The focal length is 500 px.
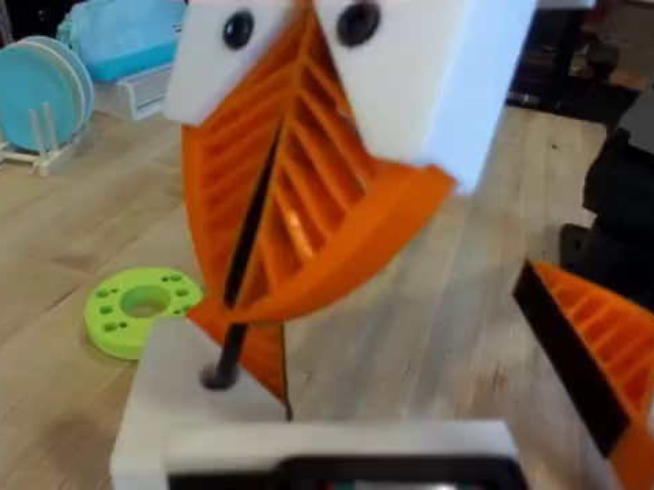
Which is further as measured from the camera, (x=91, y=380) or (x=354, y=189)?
(x=91, y=380)

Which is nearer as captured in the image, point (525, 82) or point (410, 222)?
point (410, 222)

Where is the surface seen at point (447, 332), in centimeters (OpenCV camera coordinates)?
(10.0, 7.3, 42.3)

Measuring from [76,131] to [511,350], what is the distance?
0.530 meters

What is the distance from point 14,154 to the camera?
0.564m

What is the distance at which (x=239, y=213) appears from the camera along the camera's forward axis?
0.155 metres

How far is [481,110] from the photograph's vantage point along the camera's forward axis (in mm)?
127

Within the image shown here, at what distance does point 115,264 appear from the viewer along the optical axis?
17.28 inches

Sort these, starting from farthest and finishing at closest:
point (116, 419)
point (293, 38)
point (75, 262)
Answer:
point (75, 262), point (116, 419), point (293, 38)

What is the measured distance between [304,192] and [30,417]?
284mm

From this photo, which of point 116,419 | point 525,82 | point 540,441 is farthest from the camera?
point 525,82

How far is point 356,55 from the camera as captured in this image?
125mm

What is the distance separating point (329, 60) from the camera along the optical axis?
14.1cm

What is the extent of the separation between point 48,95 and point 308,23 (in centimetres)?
52.5

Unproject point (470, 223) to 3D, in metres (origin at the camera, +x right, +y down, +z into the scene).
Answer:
(0.160, -0.023, 0.570)

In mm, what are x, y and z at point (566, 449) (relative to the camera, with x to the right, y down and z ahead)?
(159, 137, 344)

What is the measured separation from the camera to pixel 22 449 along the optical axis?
28.9 cm

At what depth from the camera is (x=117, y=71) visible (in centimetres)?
66.8

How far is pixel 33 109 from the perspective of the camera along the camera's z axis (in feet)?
1.821

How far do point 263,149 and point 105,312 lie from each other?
0.279m

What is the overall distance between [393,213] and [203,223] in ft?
0.209

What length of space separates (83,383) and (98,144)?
15.40 inches

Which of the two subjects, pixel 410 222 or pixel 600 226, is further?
pixel 600 226
